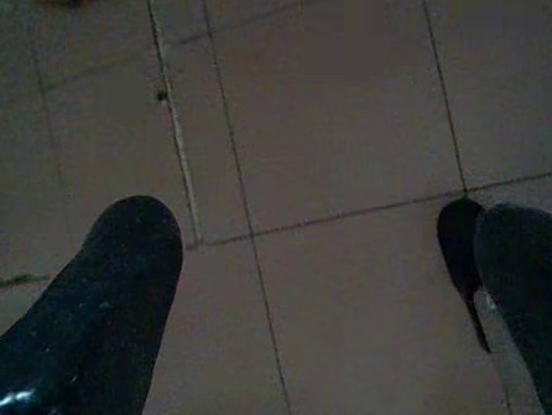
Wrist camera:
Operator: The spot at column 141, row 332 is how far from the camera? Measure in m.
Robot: 0.083
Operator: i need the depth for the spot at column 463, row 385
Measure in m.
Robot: 0.631
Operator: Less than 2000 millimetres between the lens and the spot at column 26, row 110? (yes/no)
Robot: yes
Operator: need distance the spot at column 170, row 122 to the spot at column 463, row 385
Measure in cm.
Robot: 53.7
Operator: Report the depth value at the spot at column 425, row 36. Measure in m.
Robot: 0.629
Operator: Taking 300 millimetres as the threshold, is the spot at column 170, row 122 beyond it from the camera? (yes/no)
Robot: yes
